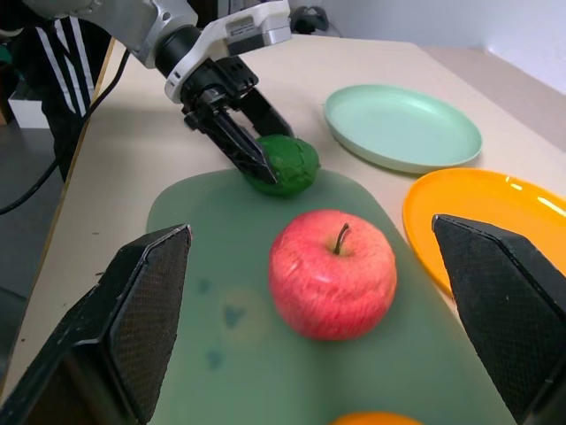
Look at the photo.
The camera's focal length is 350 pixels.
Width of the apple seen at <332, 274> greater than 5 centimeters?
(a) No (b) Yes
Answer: b
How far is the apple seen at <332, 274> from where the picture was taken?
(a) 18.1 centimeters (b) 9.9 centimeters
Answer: a
